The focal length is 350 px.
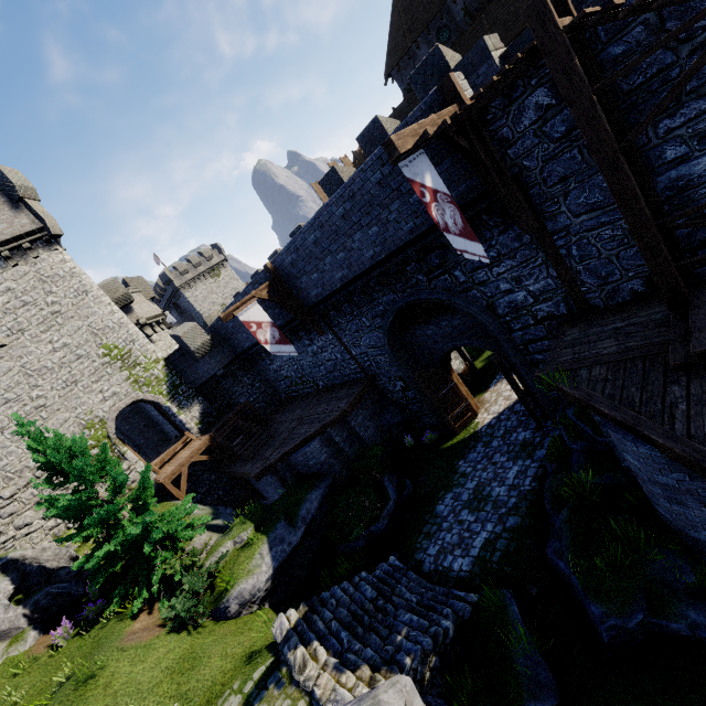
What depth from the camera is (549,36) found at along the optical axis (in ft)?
18.8

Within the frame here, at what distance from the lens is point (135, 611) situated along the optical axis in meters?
11.3

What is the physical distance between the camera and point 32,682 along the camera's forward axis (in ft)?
33.4

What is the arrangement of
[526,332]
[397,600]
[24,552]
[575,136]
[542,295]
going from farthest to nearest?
[24,552]
[526,332]
[542,295]
[397,600]
[575,136]

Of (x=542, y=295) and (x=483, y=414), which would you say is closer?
(x=542, y=295)

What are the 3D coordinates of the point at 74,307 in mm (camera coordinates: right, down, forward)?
(-15535, -2553, 19688)

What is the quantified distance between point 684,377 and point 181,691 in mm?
13333

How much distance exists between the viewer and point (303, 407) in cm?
1997

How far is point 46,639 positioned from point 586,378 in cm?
1814

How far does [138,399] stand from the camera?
2056 centimetres

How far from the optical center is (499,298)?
11070 millimetres

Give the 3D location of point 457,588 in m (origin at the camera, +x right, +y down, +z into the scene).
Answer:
(2.76, 6.24, 9.35)

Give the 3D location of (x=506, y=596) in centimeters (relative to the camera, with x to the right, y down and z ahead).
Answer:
(357, 564, 819)

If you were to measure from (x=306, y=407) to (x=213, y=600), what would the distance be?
9880 millimetres

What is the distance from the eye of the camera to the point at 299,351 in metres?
19.6

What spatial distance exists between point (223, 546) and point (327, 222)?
12293mm

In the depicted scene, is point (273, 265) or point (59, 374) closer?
point (273, 265)

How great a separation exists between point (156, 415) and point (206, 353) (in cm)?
752

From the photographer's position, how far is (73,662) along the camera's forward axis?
31.6ft

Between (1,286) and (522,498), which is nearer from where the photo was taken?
(522,498)

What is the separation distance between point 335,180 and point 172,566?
1662cm

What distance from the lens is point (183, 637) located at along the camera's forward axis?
10.3 meters

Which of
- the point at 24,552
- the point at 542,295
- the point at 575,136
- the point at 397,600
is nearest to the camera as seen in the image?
the point at 575,136
